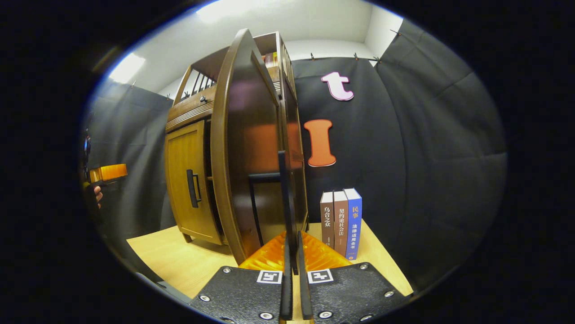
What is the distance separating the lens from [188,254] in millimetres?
265

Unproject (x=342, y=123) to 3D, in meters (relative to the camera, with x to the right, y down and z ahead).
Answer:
(0.266, -0.237, 0.652)

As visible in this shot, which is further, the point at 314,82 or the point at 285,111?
the point at 314,82

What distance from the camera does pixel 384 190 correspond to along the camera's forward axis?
0.66 m

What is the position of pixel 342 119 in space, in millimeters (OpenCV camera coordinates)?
(270, -267, 655)

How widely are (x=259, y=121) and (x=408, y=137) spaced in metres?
0.92

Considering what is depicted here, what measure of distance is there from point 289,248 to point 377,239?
332 mm

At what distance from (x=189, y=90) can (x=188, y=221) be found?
1520 mm

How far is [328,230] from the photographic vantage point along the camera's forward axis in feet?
0.79

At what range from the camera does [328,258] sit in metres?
0.08

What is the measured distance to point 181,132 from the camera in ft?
1.05

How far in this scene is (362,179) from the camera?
66.0 cm

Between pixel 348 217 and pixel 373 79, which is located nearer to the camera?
pixel 348 217

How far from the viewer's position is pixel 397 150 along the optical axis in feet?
2.20

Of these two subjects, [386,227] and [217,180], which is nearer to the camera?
[217,180]

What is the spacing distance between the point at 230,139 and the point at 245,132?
1.11 inches

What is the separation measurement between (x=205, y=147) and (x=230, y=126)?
26.0 cm

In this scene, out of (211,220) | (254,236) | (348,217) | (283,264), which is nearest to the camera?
(283,264)

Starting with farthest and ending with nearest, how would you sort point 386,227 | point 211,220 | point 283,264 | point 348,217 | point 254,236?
point 386,227, point 211,220, point 348,217, point 254,236, point 283,264

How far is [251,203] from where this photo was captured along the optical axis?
0.430ft

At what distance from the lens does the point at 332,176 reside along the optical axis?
63.1 centimetres

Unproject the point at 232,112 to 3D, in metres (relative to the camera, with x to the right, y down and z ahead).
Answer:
(-0.047, -0.051, 0.108)

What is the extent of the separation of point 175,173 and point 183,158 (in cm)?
6.7
